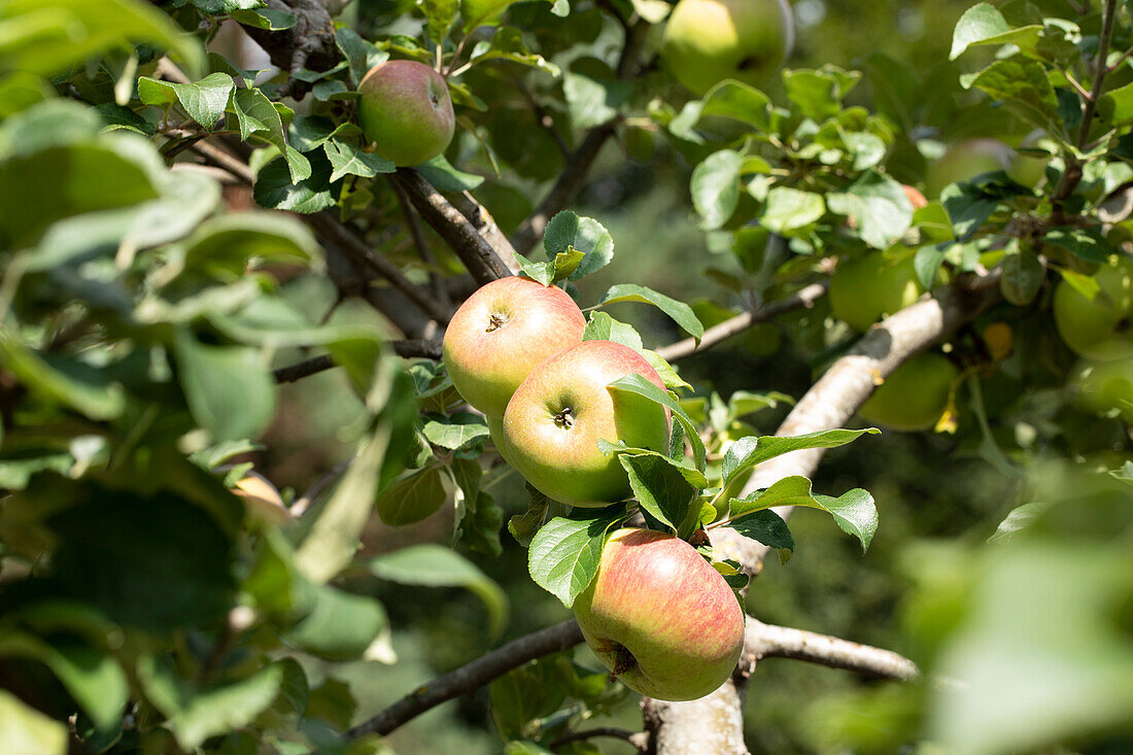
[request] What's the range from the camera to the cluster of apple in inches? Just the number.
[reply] 19
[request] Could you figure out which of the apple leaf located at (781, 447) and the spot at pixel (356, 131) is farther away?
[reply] spot at pixel (356, 131)
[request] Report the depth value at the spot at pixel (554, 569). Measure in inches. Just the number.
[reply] 18
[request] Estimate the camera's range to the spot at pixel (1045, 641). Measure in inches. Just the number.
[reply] 10
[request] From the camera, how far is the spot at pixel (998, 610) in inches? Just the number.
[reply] 10
